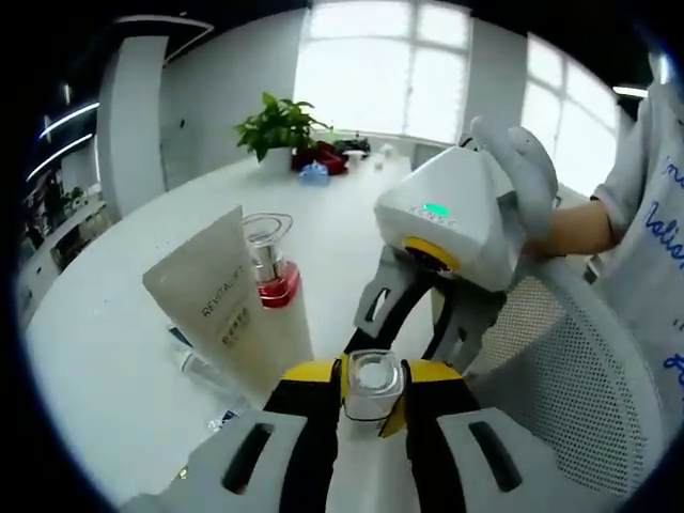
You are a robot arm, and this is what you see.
**Depth comparison between the point at 544,297 and the beige tube at pixel 230,310: which is farther?**
The point at 544,297

**Depth comparison between the point at 235,257 and the point at 369,99: which is farther?**
The point at 369,99

**Depth comparison between the point at 448,170 and the point at 312,77: which is farther?**
The point at 312,77

**Depth comparison between the point at 452,448 and the point at 356,82: which is farther?**
The point at 356,82

